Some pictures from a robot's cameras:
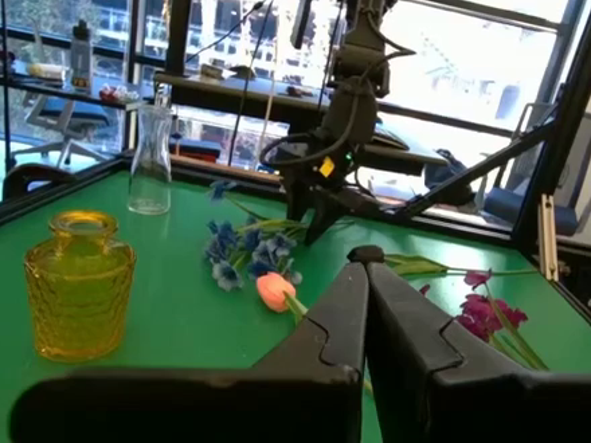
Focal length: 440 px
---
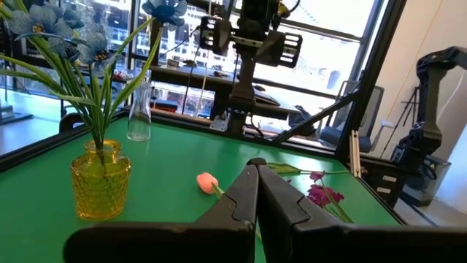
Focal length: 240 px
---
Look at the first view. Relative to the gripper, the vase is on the left.
